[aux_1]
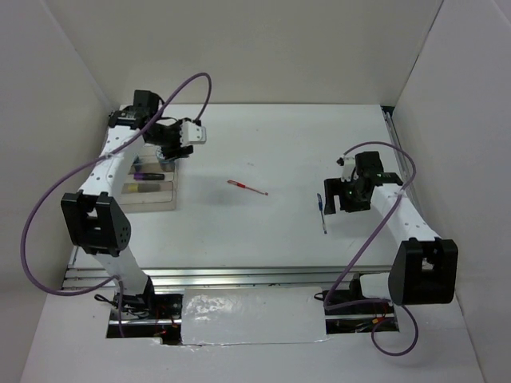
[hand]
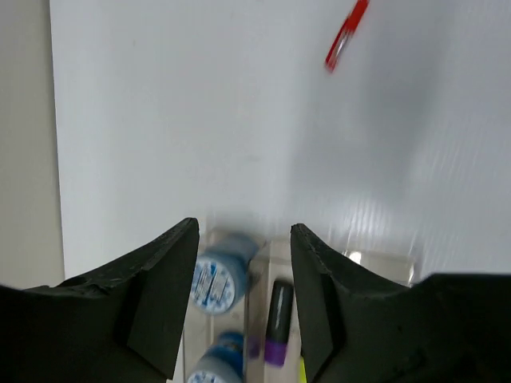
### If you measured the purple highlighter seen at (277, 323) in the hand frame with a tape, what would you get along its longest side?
Somewhere around 10.7 cm.

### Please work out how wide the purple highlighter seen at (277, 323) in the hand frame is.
The purple highlighter seen at (277, 323) in the hand frame: about 2.6 cm.

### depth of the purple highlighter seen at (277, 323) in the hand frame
Looks like 35.8 cm.

